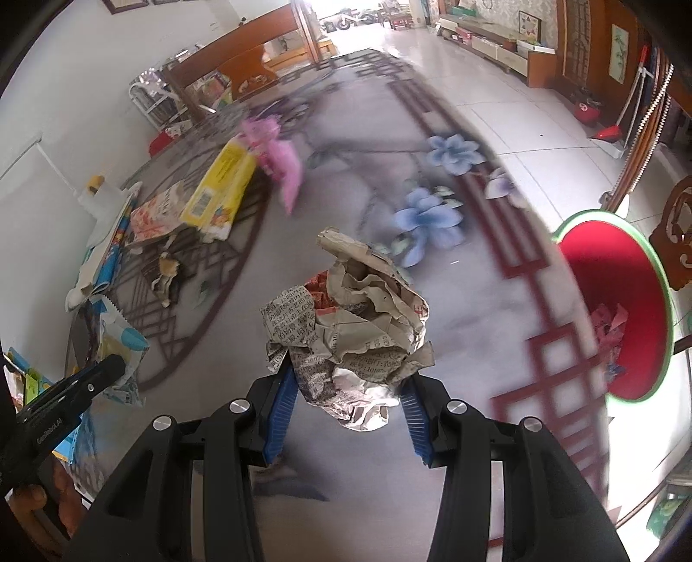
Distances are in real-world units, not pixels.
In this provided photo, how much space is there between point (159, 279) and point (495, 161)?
0.37m

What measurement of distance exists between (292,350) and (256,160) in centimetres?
24.2

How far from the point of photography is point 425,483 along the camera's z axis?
124 millimetres

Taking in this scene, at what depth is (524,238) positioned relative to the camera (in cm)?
16.5

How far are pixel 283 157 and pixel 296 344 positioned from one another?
7.13 inches

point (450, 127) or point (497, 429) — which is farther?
point (450, 127)

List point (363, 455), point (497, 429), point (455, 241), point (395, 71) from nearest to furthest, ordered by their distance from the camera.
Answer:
1. point (497, 429)
2. point (363, 455)
3. point (455, 241)
4. point (395, 71)

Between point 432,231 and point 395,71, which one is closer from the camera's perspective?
point 432,231

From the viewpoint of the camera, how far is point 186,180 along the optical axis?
37.1cm

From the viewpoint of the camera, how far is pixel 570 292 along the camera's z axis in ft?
0.46

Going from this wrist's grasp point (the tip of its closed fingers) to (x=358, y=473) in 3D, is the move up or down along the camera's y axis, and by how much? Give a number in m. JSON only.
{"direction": "down", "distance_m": 0.078}

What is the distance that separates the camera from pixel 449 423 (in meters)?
0.07

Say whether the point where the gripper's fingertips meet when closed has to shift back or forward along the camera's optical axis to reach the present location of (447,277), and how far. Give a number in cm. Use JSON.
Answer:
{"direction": "forward", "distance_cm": 4.5}

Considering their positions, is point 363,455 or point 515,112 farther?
point 515,112

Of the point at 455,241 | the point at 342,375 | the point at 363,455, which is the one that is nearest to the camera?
the point at 342,375

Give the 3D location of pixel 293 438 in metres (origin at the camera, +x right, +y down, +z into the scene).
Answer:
(-0.037, 0.101, 0.160)

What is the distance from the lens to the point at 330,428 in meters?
0.16

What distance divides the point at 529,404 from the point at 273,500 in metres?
0.18

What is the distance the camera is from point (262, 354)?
19.3 centimetres

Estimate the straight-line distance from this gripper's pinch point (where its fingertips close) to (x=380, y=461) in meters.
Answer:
0.07

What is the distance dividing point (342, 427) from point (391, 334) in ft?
0.30

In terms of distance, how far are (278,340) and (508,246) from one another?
0.550ft

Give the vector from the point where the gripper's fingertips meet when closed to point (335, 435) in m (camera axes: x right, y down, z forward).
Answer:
(-0.008, 0.057, 0.025)

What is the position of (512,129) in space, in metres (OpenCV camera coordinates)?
(1.005, -0.986, 1.161)

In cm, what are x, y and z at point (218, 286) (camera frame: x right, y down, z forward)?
(-12.4, -0.5, 23.7)

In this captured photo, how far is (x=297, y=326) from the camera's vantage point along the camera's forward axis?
100 millimetres

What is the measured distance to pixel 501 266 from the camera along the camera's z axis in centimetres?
16.4
